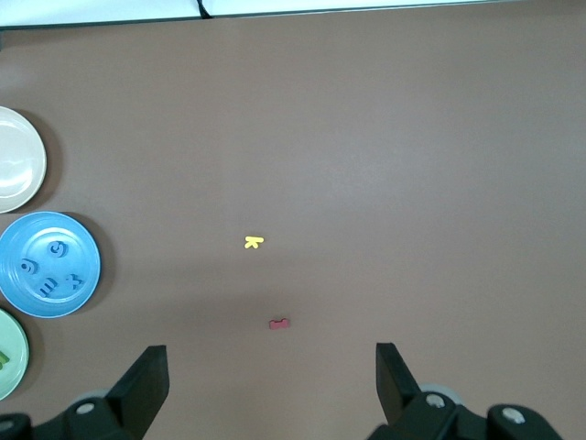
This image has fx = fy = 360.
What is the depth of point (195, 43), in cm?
65.4
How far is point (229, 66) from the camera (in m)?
0.65
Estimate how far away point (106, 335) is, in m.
0.68
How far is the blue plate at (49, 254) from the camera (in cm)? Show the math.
Physical size ≈ 19.6 cm
Edges: (50, 212), (50, 317)
Size in the image = 317 - 212 = 105 px
Depth = focal length × physical size / size in the image = 360 × 19.6 / 105 = 67.2 cm
